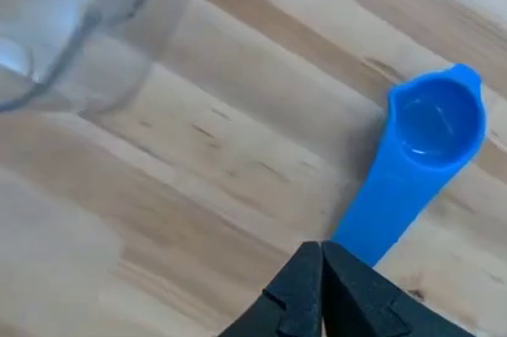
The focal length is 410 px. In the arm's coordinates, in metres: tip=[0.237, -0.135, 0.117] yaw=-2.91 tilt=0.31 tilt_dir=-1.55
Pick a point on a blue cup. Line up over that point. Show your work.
Blue cup: pixel (422, 169)
Where the gripper would land: (288, 209)
Error right in the image ≈ 0.073 m
Error up in the image ≈ 0.023 m
Image right, in the arm's axes = (cos(yaw), sin(yaw)) = (cos(-2.91), sin(-2.91)) = (-0.973, -0.230)
Image up, in the arm's axes = (-sin(yaw), cos(yaw)) = (0.230, -0.973)
Move = error right × image right + error up × image up = 0.073 × (-0.973, -0.230) + 0.023 × (0.230, -0.973) = (-0.066, -0.039) m
Goal = tip + move = (0.237, -0.135) + (-0.066, -0.039) = (0.171, -0.174) m
Length of the move = √((-0.066)² + (-0.039)²) = 0.077 m
Lined up already (within 0.02 m)? 0.077 ≥ 0.02, so no
